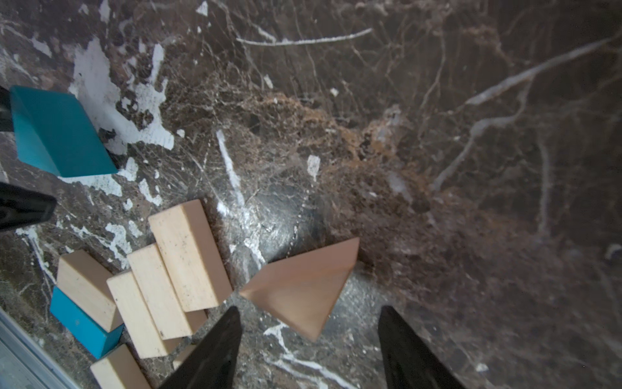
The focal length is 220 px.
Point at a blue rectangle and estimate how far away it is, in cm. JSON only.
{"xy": [100, 341], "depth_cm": 16.9}
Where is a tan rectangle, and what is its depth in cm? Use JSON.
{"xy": [180, 227], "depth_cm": 12.5}
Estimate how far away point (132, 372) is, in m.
0.179
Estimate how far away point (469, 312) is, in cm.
10.2
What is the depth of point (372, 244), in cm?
11.0
